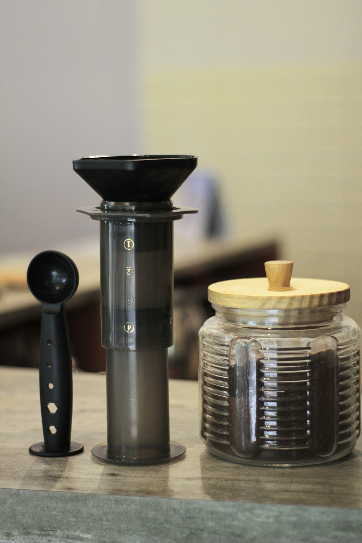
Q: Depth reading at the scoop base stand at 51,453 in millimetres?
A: 947 millimetres.
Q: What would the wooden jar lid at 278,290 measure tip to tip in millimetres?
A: 119 millimetres.
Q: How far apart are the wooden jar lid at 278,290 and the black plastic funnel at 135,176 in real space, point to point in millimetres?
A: 154 millimetres.
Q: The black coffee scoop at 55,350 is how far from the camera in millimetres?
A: 951 millimetres.
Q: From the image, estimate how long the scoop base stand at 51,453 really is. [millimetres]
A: 49 millimetres.
